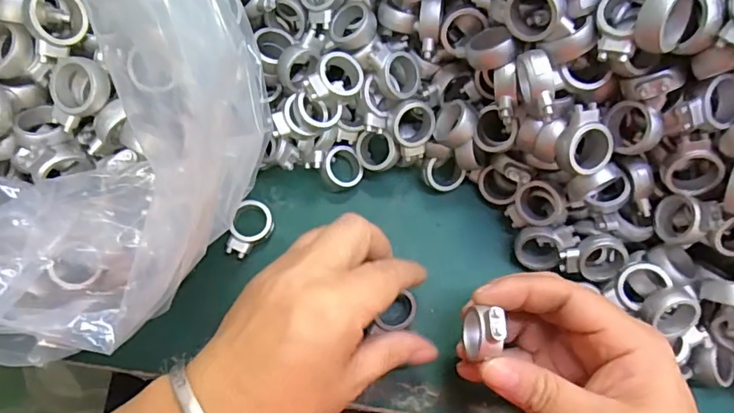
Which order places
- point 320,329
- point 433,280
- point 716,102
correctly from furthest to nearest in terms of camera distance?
1. point 433,280
2. point 716,102
3. point 320,329

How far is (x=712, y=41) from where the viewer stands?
0.224 meters

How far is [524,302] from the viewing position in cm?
24.4

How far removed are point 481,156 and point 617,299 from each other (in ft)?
0.352

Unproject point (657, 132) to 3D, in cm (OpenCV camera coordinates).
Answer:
(13.5, -3.4, 25.2)

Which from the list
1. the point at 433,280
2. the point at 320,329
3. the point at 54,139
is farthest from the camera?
the point at 433,280

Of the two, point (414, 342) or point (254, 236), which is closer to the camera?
point (414, 342)

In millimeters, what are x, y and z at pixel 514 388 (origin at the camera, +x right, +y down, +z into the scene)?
(65, 81, 234)

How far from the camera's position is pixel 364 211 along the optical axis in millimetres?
324

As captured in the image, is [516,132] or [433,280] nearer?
[516,132]

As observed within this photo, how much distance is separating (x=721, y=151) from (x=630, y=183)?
0.140ft

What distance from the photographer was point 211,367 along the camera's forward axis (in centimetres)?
21.9

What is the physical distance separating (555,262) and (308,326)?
16.1 centimetres

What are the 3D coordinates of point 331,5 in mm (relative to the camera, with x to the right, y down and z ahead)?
(-19, -109, 282)

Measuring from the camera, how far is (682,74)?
0.246 m

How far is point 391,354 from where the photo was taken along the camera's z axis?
0.256 metres

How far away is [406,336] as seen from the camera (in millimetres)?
264

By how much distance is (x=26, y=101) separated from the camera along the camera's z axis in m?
0.238

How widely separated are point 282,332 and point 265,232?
9.6 cm

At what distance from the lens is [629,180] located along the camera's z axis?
0.288 meters

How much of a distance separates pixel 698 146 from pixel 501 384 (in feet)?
0.500

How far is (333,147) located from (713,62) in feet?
0.617

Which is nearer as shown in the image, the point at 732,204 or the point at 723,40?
the point at 723,40
